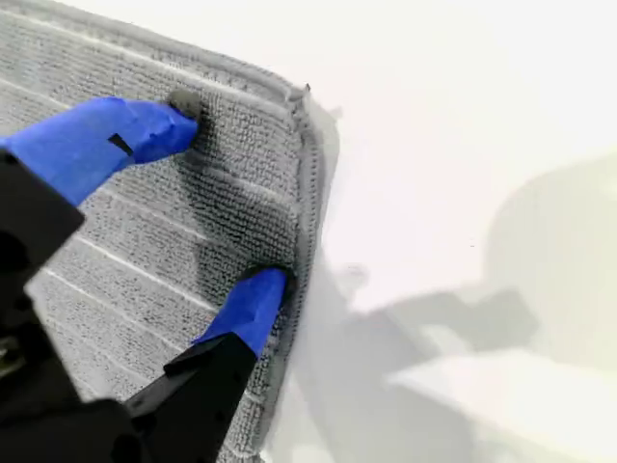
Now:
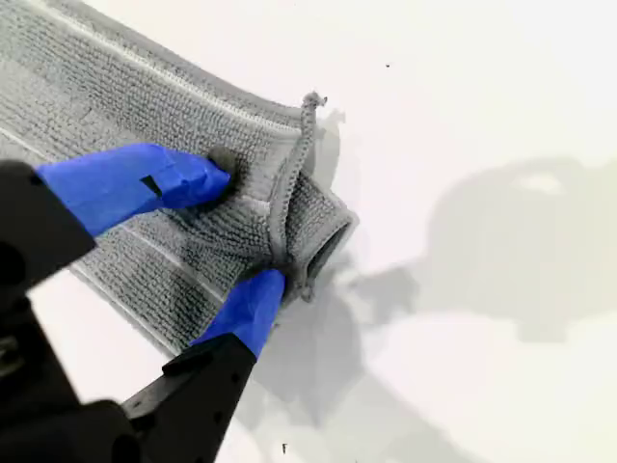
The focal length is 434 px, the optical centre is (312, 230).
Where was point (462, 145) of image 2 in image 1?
out of view
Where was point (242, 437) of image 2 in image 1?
out of view
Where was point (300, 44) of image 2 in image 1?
out of view
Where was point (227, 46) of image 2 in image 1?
out of view
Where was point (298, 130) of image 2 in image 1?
moved
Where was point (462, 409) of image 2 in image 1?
out of view
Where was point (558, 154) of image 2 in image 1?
out of view
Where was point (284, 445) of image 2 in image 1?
out of view
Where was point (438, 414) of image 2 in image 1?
out of view
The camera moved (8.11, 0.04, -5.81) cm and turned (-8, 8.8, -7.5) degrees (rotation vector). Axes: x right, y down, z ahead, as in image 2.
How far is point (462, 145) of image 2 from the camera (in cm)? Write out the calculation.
In image 1: out of view, so can't triangulate
Depth by eye ≈ 13.5 cm
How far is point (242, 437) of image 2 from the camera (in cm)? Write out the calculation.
In image 1: out of view, so can't triangulate
Depth by eye ≈ 19.6 cm
